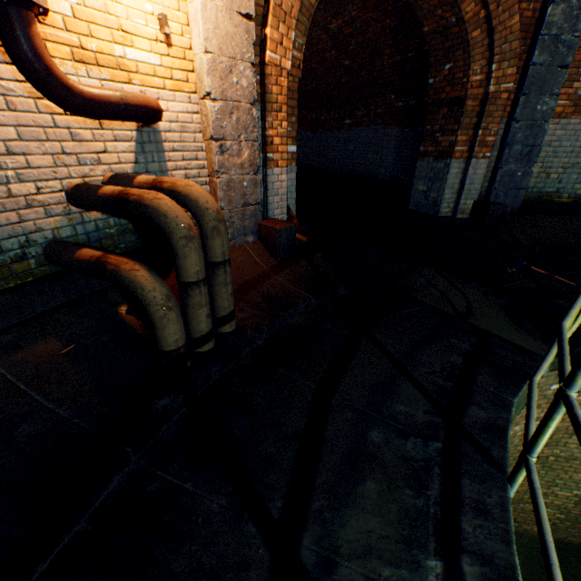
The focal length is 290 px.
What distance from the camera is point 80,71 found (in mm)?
2295

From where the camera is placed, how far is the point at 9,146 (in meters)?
2.05

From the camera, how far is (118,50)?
2.46 m

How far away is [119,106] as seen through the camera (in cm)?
222

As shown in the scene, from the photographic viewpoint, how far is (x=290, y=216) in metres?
4.50

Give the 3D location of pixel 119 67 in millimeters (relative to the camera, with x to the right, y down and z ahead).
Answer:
(-1473, -1918, 2500)

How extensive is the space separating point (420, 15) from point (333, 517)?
23.2ft

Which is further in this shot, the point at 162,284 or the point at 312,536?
the point at 162,284

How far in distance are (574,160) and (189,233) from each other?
7.33 m

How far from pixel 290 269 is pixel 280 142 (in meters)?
1.71

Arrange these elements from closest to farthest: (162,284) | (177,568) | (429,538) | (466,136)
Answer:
(177,568) < (429,538) < (162,284) < (466,136)

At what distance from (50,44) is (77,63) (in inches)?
7.1

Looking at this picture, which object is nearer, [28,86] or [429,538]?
[429,538]

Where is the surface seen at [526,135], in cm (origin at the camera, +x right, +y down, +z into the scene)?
(424, -279, 523)

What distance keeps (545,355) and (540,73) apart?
5281 millimetres

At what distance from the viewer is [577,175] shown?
221 inches

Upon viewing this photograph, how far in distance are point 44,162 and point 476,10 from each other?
6248 mm

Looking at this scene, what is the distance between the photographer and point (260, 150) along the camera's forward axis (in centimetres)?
366

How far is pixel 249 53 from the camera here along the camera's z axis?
3160mm

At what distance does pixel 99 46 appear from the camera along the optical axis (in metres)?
2.35

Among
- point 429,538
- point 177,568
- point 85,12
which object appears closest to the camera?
point 177,568

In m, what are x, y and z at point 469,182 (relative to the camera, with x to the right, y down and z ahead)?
(3.47, -2.08, 5.62)
